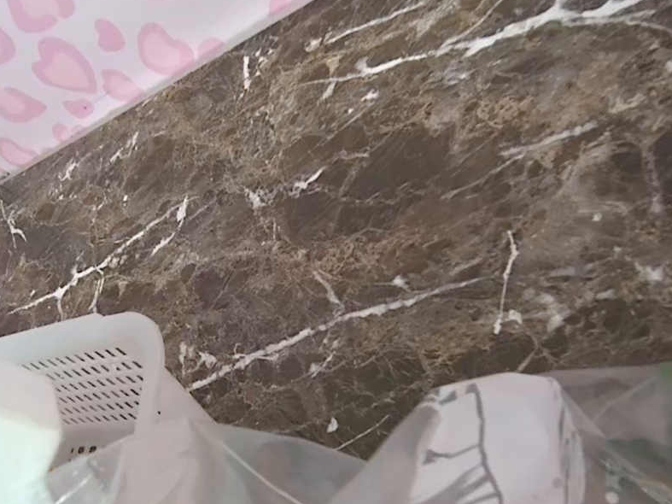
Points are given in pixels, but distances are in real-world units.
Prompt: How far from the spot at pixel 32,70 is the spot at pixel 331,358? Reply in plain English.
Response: roughly 51.6 centimeters

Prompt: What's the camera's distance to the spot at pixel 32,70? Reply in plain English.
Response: The depth is 64.6 centimeters.

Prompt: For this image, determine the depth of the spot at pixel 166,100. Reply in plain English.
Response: Around 59.7 centimeters.

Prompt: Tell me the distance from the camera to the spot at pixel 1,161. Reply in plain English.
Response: It's roughly 77.4 centimeters from the lens.

